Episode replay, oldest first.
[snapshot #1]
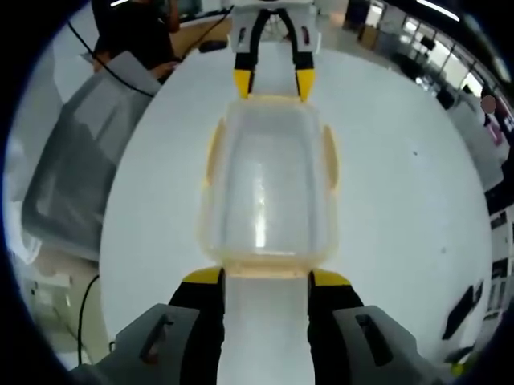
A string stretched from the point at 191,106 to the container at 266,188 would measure 9 inches.
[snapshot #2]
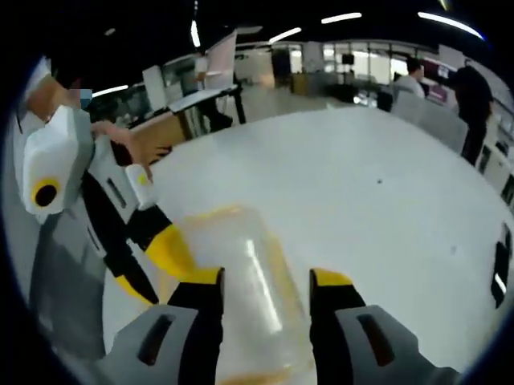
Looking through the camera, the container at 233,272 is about 8 inches away.
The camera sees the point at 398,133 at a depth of 18 inches.
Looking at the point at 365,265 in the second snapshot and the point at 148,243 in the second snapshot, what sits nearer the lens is the point at 148,243 in the second snapshot.
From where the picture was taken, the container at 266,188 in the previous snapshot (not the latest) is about 8 inches away.
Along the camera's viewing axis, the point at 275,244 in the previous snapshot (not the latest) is 7 inches out.
